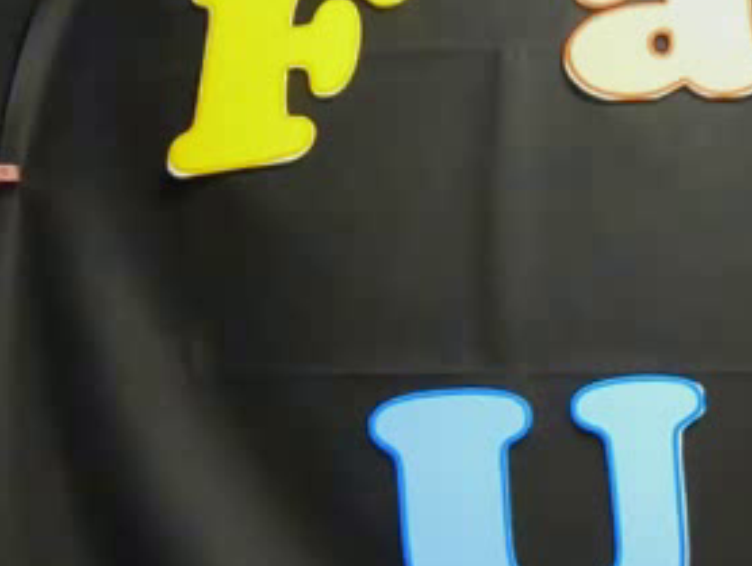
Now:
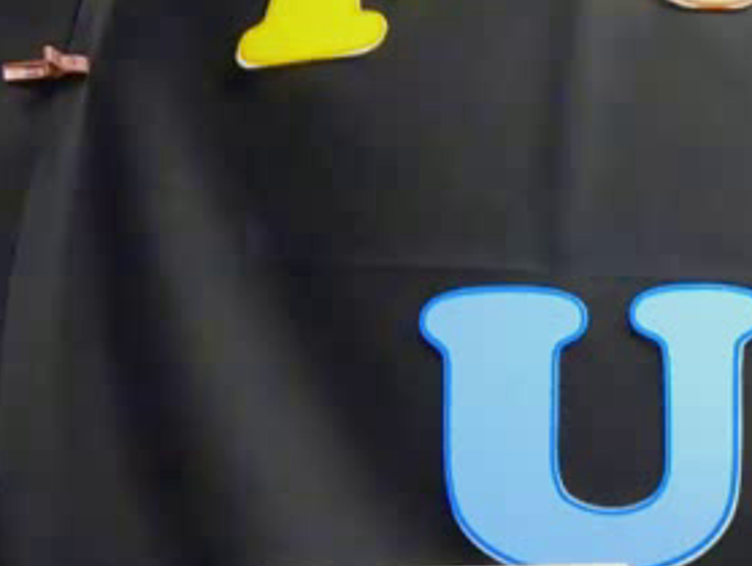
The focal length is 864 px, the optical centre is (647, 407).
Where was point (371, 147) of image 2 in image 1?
[308, 254]
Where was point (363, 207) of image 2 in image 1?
[305, 314]
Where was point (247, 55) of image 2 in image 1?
[179, 164]
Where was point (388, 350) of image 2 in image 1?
[341, 456]
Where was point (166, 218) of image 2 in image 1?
[111, 327]
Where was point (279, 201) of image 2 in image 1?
[222, 309]
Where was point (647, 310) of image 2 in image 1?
[588, 404]
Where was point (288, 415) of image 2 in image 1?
[249, 519]
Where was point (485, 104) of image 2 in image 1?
[415, 205]
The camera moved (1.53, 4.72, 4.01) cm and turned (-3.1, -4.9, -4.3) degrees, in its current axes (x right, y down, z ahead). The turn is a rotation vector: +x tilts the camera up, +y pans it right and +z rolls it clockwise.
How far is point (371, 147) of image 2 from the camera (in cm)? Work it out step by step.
In image 1: (308, 254)
Lens distortion: too large to triangulate
Depth by eye ~ 81.5 cm
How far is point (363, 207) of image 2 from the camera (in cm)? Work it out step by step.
In image 1: (305, 314)
Lens distortion: too large to triangulate
Depth by eye ~ 81.4 cm
